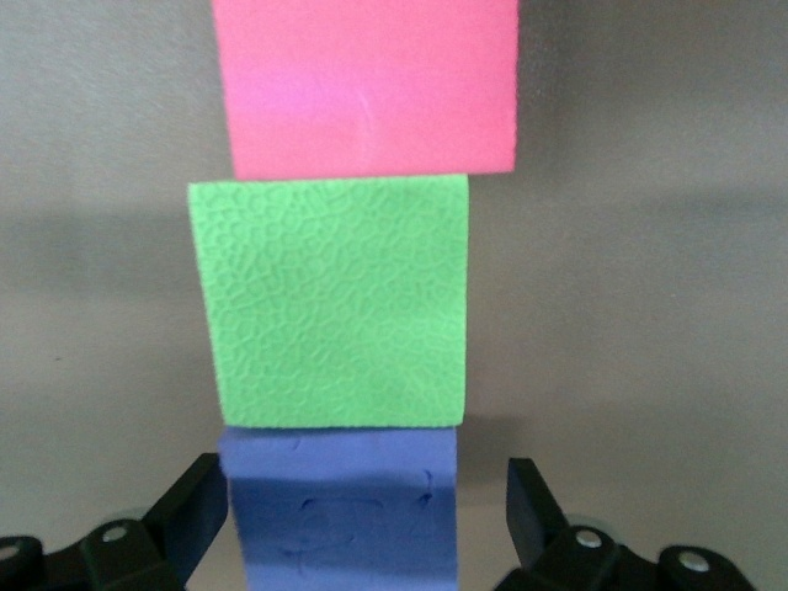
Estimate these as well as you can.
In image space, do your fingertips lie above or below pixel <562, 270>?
Below.
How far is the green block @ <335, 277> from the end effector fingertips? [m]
0.09 metres.
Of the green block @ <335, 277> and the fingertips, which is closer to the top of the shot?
The green block @ <335, 277>.
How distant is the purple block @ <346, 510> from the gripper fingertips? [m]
0.04 metres.
